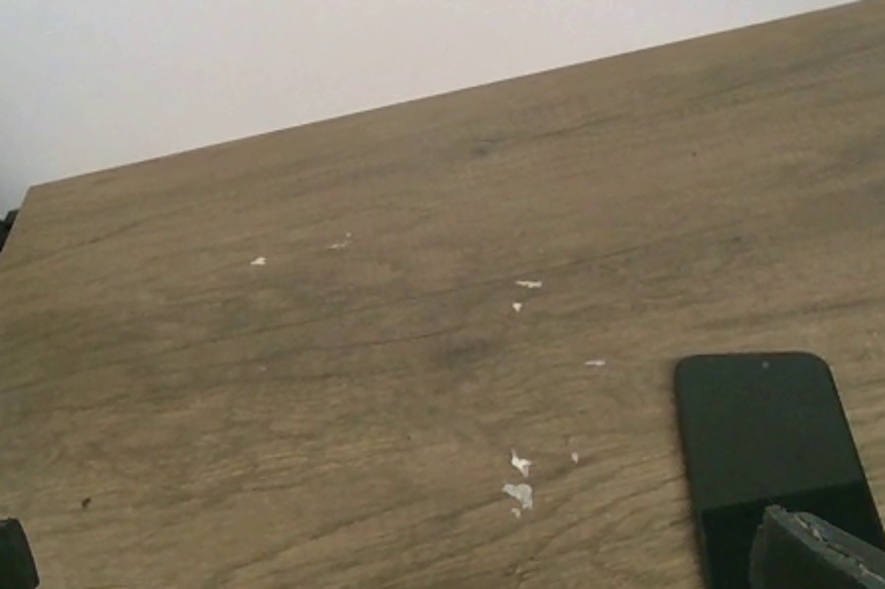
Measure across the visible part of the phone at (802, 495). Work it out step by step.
True size: about 7.4 cm
Edge pixels: (695, 513), (868, 485)
Size in pixels = sqrt((868 - 695)^2 + (513 - 485)^2) = 175 px
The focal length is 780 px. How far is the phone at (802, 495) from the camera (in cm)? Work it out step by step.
Depth = focal length * true size / size in pixels = 780 * 7.4 / 175 = 33.0 cm
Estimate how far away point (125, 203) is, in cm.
61.5
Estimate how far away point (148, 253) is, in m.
0.560
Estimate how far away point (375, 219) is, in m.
0.536
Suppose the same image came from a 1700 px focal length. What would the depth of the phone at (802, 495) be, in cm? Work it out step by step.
Depth = focal length * true size / size in pixels = 1700 * 7.4 / 175 = 71.9 cm
